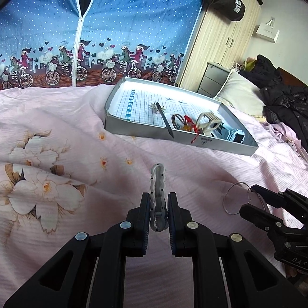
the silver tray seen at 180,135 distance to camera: 24.4 cm
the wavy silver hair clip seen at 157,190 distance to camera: 11.4 cm
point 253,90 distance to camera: 70.3 cm
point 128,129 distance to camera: 23.3 cm
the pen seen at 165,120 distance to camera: 24.7 cm
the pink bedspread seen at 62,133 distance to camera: 19.7 cm
